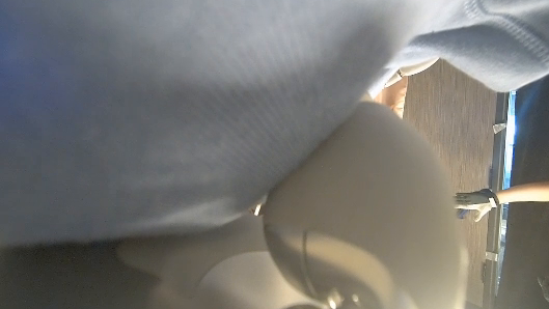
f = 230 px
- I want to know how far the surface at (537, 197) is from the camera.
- Maybe 141.5cm.
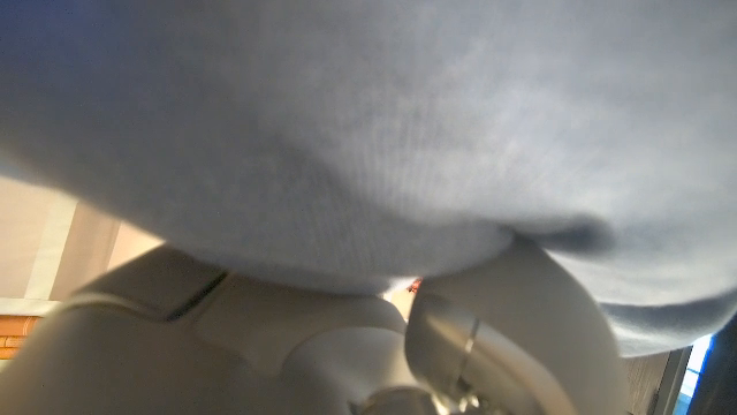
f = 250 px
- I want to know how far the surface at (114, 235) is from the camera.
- Maybe 30.4cm.
